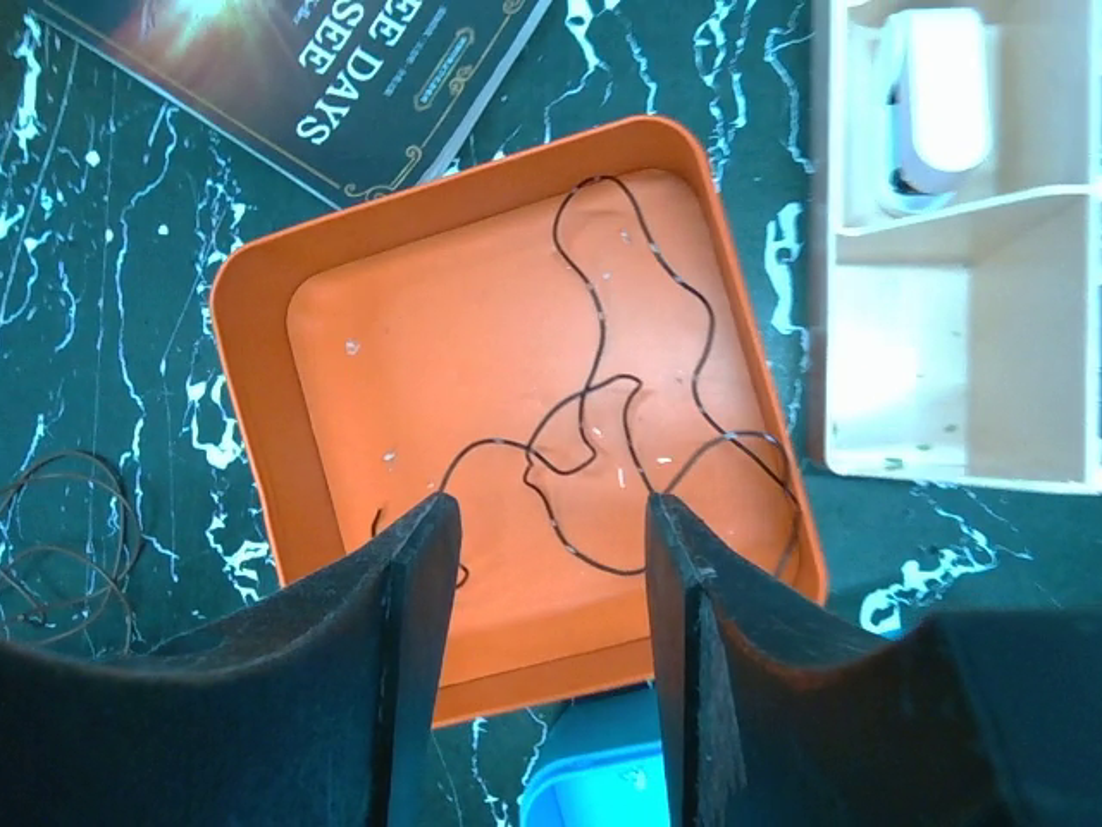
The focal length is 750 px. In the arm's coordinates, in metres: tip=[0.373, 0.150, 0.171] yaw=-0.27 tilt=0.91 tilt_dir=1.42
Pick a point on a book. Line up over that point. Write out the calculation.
Book: pixel (345, 85)
Where the gripper would land: (621, 476)
Gap right in the image ≈ -0.113 m
Gap up in the image ≈ 0.162 m
Image right, in the arm's axes = (cos(yaw), sin(yaw)) = (cos(-0.27), sin(-0.27)) = (0.964, -0.267)
Image up, in the arm's axes = (-sin(yaw), cos(yaw)) = (0.267, 0.964)
Move = gap right · image right + gap up · image up = -0.113 · (0.964, -0.267) + 0.162 · (0.267, 0.964) = (-0.066, 0.186) m
Target = tip + move = (0.373, 0.150) + (-0.066, 0.186) = (0.307, 0.336) m
Distance to move = √((-0.066)² + 0.186²) = 0.197 m
Lined up before the move (within 0.02 m)? 0.197 ≥ 0.02, so no
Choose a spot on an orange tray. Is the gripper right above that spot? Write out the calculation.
Orange tray: pixel (405, 314)
Where the gripper would land: (621, 476)
Gap right in the image ≈ -0.091 m
Gap up in the image ≈ 0.067 m
Image right, in the arm's axes = (cos(yaw), sin(yaw)) = (cos(-0.27), sin(-0.27)) = (0.964, -0.267)
Image up, in the arm's axes = (-sin(yaw), cos(yaw)) = (0.267, 0.964)
Move = gap right · image right + gap up · image up = -0.091 · (0.964, -0.267) + 0.067 · (0.267, 0.964) = (-0.070, 0.089) m
Target = tip + move = (0.373, 0.150) + (-0.070, 0.089) = (0.303, 0.239) m
Distance to move = √((-0.070)² + 0.089²) = 0.113 m
Lined up (within 0.02 m)? 0.113 ≥ 0.02, so no
